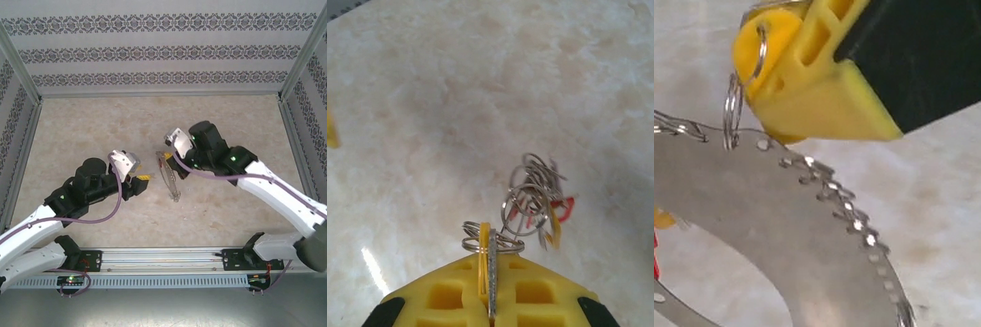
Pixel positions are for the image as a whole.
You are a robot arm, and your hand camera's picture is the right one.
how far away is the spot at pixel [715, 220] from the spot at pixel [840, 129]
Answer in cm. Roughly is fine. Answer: They're about 6 cm apart.
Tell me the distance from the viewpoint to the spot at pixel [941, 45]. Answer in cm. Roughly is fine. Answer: 13 cm from the camera.
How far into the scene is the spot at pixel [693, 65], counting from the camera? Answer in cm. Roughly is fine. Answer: It's about 55 cm away.
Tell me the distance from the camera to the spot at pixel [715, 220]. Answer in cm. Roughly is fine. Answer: Approximately 17 cm.
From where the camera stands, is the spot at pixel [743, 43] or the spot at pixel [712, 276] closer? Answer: I'd say the spot at pixel [743, 43].
